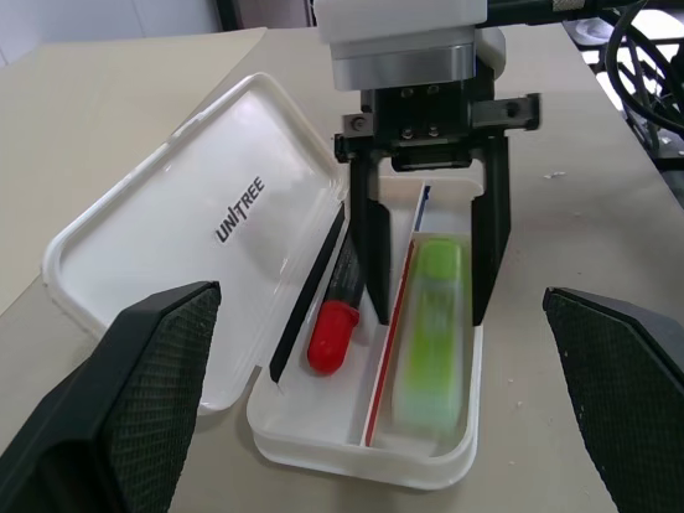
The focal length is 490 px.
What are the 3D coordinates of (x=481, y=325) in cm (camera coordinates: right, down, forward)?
(6.3, 3.1, 21.9)

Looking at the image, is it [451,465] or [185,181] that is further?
[185,181]

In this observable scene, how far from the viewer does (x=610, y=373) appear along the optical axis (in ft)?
0.253

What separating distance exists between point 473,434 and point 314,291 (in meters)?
0.108

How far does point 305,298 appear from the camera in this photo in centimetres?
24.7

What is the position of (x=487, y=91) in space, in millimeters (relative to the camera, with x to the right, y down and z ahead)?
(56, -63, 188)

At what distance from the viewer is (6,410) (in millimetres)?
227

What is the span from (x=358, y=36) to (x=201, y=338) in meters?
0.097

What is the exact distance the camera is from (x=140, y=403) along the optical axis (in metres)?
0.065

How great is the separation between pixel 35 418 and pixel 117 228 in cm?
15.7

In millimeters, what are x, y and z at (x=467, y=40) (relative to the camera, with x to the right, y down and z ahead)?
(35, -61, 138)

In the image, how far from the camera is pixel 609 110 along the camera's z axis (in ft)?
1.344

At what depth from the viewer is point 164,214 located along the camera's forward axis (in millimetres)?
222

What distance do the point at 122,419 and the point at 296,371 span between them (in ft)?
0.527

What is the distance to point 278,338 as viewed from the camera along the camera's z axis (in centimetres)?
23.5

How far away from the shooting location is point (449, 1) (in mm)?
131

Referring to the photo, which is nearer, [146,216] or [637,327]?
[637,327]

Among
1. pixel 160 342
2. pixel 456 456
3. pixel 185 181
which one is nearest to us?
pixel 160 342

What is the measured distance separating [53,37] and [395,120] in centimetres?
85.0

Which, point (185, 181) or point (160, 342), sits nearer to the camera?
point (160, 342)

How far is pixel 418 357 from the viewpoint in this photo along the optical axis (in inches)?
8.18

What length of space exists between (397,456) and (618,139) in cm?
31.5

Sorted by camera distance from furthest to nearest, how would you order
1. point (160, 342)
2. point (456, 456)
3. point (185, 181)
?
point (185, 181)
point (456, 456)
point (160, 342)
